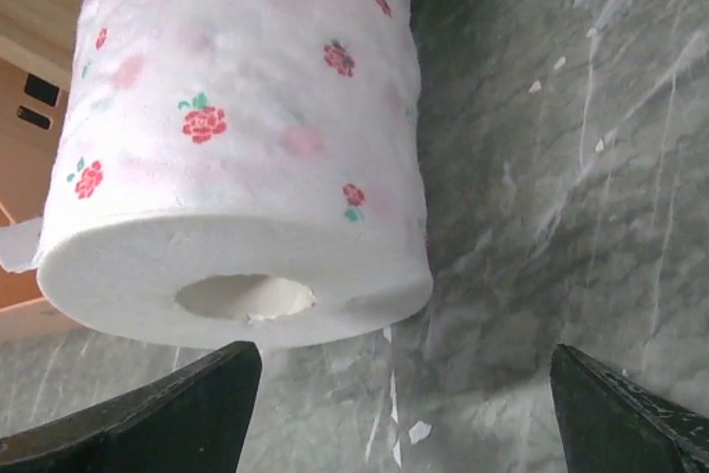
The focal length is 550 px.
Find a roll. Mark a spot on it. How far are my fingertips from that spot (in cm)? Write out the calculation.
Where the fingertips would meet: at (428, 362), depth ≈ 14.9 cm
Roll: at (236, 199), depth ≈ 11.3 cm
Forward = object depth - fingertip depth = 11.3 - 14.9 = -3.6 cm
Right of the fingertips ≈ -4.0 cm
Down from the fingertips ≈ -3.8 cm
Straight-line distance = √(forward² + right² + down²) = √((-3.6)² + (-4.0)² + (-3.8)²) = 6.6 cm
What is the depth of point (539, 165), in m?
0.175
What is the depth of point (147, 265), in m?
0.131
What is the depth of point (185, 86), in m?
0.120
